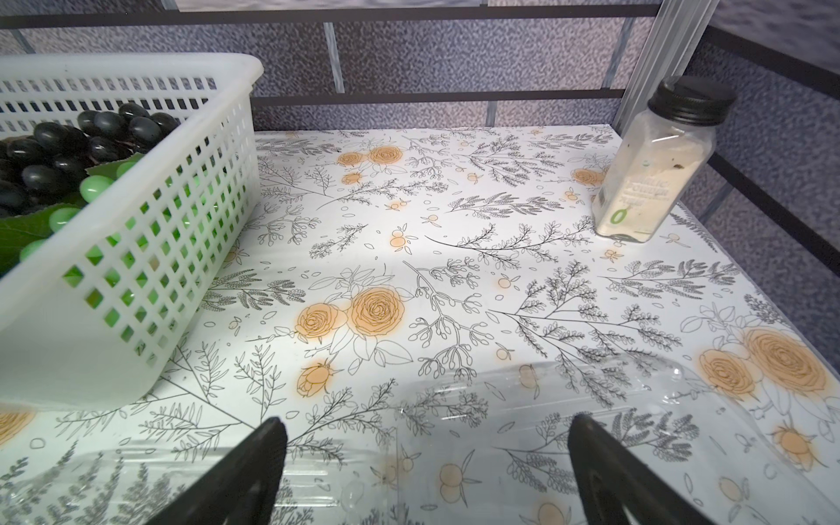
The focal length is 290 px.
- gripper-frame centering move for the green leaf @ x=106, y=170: left 22 cm, up 5 cm
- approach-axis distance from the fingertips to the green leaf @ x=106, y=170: 14 cm
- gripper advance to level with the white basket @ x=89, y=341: 4 cm
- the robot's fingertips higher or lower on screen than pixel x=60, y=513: higher
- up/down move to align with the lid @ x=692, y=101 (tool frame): up 9 cm
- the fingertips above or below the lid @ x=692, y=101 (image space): below
